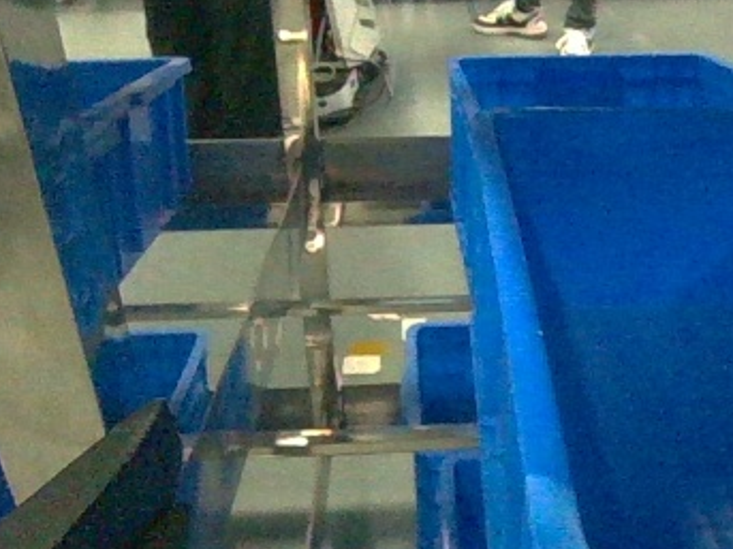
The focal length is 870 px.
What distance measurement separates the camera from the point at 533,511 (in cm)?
24.2

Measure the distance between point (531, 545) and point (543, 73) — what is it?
0.816 metres

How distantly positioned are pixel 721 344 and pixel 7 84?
525 millimetres

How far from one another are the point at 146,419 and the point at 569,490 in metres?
0.178

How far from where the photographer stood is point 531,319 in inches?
13.31

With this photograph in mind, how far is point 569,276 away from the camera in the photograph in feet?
2.125

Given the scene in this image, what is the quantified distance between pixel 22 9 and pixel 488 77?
0.791 meters

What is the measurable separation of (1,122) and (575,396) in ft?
1.390

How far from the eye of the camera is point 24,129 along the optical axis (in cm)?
23.5

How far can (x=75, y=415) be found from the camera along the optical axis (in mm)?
288

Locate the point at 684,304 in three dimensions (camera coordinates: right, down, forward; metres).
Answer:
(0.245, 0.024, 0.649)

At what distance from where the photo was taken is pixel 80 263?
0.272m

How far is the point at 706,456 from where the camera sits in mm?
508

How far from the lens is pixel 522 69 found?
983 mm

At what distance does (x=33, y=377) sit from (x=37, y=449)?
30 millimetres

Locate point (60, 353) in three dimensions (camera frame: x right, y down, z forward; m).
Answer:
(-0.091, 0.023, 0.275)

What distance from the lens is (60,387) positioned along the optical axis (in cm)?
28.2

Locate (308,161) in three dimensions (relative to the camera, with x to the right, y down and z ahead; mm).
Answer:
(-66, -132, 1013)
